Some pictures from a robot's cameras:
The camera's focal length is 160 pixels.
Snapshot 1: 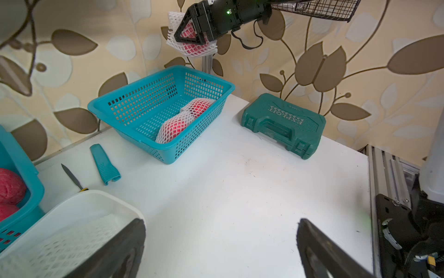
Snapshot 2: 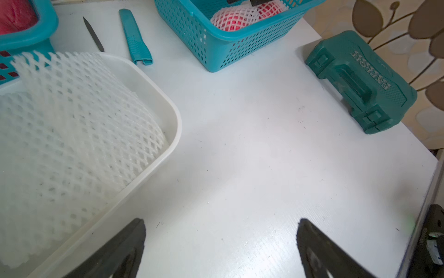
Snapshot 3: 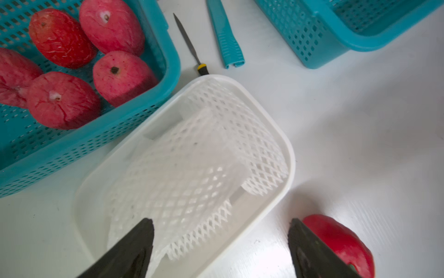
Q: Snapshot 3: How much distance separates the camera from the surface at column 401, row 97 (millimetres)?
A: ~238 millimeters
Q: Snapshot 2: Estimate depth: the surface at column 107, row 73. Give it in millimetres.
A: ~184 millimeters
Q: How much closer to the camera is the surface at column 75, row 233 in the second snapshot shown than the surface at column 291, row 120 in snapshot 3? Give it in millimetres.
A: 105 millimeters
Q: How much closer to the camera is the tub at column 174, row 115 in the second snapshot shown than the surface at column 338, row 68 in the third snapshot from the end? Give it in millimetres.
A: 304 millimeters
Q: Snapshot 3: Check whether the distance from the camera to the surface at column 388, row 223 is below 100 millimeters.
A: no
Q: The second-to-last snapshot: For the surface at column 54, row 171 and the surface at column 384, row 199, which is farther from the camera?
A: the surface at column 384, row 199
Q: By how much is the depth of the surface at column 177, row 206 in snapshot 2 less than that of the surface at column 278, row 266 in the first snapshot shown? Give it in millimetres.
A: 66 millimeters
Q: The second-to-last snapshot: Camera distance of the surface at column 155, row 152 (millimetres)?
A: ~177 millimeters
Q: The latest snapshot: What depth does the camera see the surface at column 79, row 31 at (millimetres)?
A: ~226 millimeters
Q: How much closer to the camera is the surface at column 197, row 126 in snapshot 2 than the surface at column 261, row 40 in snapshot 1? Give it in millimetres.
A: 323 millimeters
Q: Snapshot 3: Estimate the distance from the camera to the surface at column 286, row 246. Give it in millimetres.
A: ~217 millimeters
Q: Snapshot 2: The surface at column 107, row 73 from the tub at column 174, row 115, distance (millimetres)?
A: ~89 millimeters
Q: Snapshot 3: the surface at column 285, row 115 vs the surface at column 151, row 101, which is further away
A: the surface at column 285, row 115
